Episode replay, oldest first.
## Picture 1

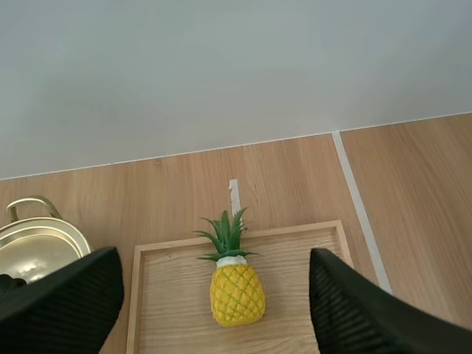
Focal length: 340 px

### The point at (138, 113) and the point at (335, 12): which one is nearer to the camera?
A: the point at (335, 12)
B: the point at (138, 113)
A

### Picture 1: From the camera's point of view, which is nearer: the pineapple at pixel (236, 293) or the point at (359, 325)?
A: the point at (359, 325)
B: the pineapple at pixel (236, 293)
A

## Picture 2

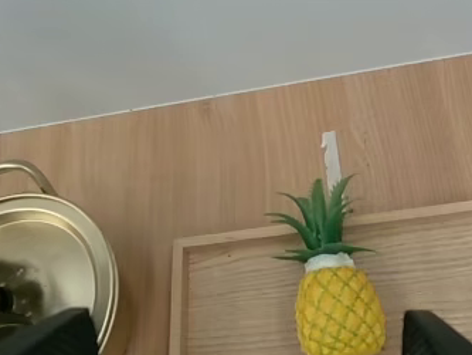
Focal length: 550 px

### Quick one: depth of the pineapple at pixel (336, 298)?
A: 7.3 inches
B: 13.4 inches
B

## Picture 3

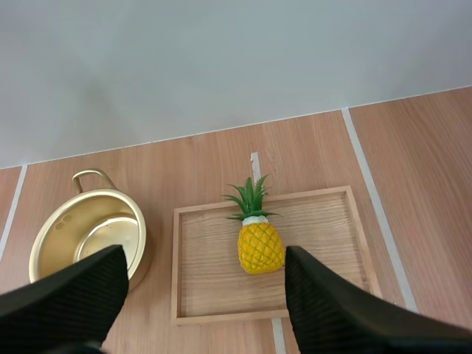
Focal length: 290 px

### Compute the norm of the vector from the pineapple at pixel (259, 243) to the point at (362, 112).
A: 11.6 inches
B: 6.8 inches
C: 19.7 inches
A

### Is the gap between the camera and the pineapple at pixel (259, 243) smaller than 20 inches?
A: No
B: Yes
B

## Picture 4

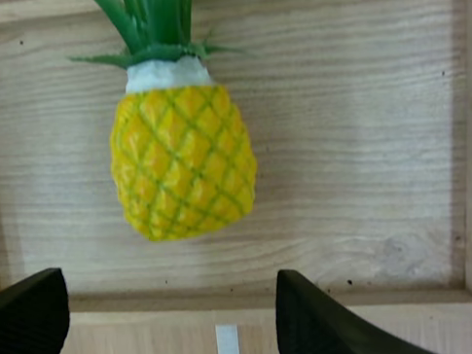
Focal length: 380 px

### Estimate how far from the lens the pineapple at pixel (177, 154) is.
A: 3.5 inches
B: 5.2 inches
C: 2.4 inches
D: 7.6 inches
B

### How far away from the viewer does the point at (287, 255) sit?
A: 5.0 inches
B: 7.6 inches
B

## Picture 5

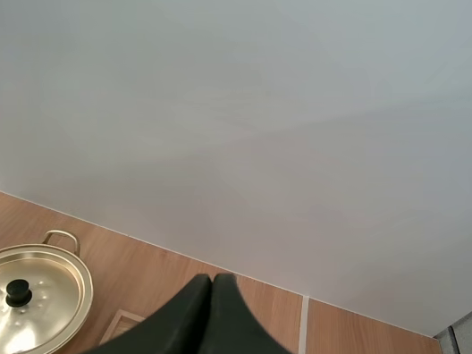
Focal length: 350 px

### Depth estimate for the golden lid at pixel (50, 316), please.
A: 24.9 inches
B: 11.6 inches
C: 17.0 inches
C

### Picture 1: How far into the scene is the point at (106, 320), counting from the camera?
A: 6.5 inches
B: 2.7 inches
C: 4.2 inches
C

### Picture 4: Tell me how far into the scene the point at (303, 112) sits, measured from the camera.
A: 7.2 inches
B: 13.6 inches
A

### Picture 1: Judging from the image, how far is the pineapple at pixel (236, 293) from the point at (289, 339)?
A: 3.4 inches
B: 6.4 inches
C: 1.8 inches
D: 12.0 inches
A

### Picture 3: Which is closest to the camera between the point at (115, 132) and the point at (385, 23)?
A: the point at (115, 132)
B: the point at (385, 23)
B

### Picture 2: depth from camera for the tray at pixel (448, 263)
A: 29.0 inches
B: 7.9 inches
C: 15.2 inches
C

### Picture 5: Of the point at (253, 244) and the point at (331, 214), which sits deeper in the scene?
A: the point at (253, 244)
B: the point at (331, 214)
A

